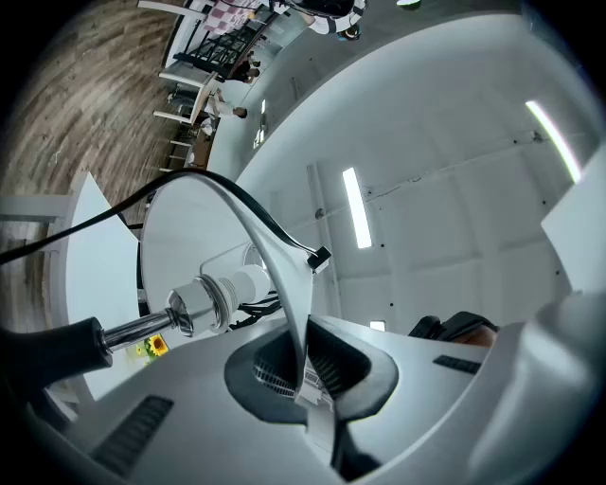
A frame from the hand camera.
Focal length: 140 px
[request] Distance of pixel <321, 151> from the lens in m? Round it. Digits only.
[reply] 3.1
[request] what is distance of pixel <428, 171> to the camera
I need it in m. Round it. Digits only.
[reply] 1.8
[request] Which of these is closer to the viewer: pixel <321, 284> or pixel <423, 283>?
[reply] pixel <423, 283>
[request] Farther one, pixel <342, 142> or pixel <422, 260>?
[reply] pixel <342, 142>
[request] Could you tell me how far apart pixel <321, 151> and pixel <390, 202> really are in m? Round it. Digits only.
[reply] 2.0
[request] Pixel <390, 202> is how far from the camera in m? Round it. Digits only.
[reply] 2.3
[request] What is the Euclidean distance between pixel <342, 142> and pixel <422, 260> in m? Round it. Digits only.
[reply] 2.9
